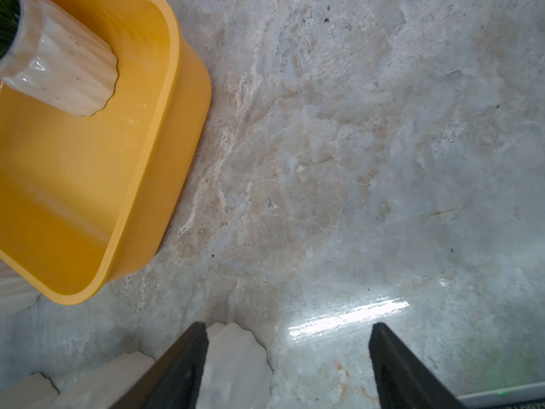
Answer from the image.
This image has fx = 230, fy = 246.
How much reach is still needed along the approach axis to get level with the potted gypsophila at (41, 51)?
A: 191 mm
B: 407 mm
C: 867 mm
A
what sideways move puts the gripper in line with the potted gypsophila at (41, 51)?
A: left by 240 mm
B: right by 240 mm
A
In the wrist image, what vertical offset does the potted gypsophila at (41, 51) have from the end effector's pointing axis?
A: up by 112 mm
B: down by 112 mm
A
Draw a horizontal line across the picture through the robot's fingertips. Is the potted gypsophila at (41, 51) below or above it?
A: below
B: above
B
